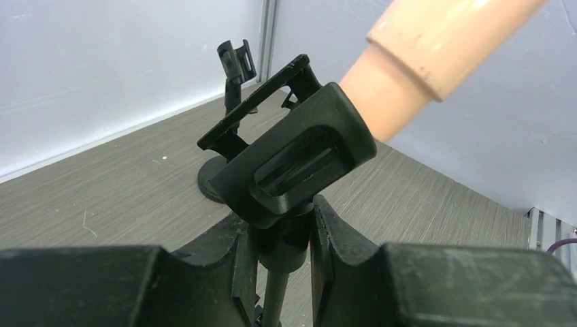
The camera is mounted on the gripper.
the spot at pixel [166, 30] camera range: 573 millimetres
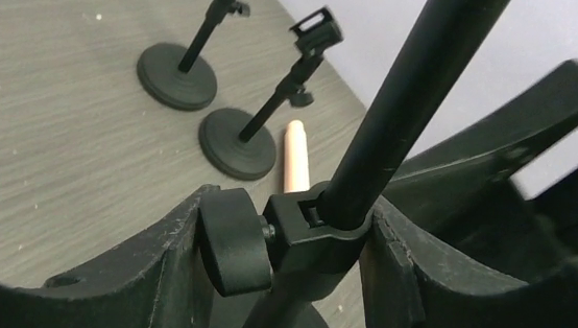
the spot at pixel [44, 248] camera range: 417 millimetres
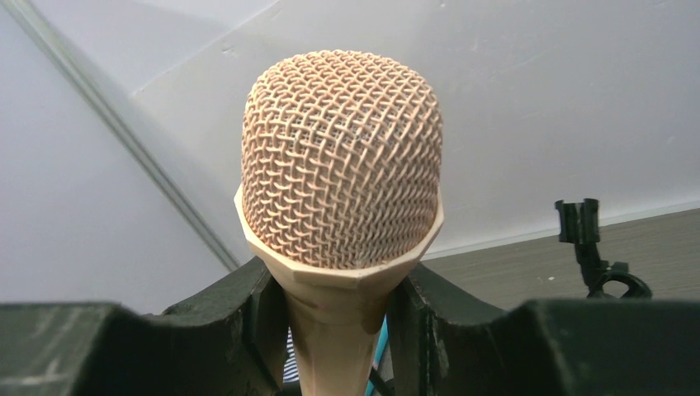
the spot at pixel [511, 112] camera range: 602 millimetres
